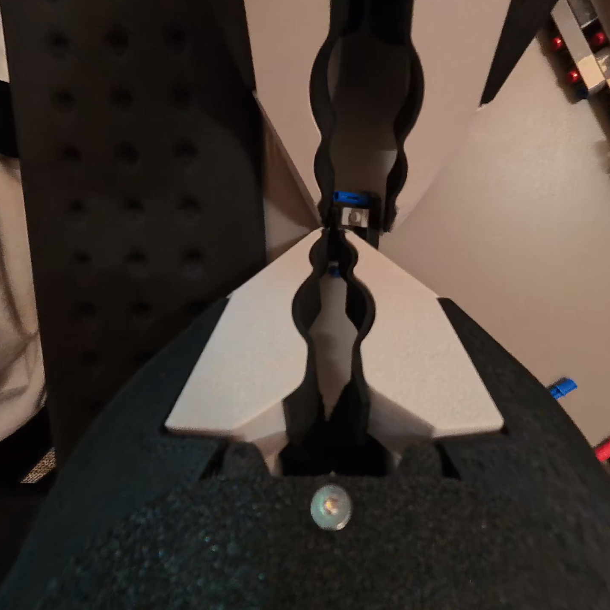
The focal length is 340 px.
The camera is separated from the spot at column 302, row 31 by 89 mm.
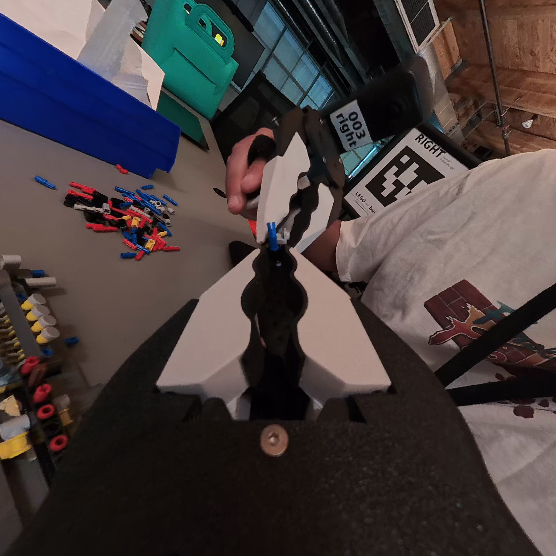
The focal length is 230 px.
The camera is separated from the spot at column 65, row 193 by 253 mm.
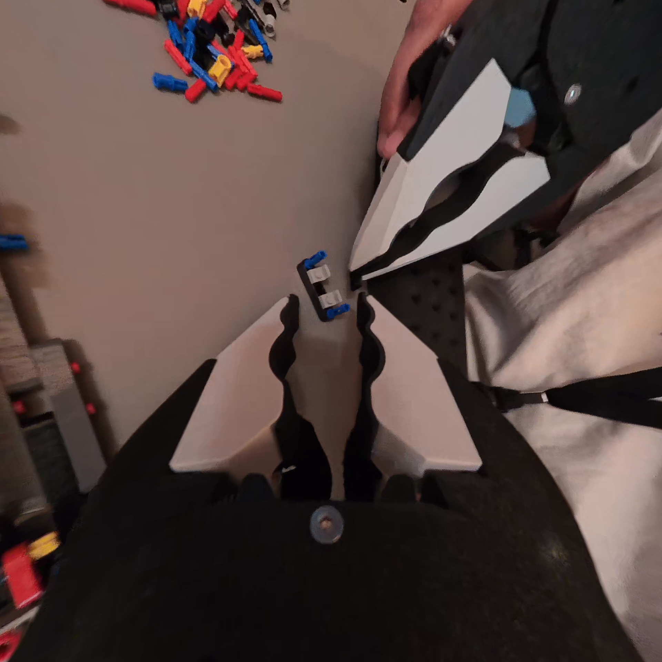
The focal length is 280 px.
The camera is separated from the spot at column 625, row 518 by 163 mm.
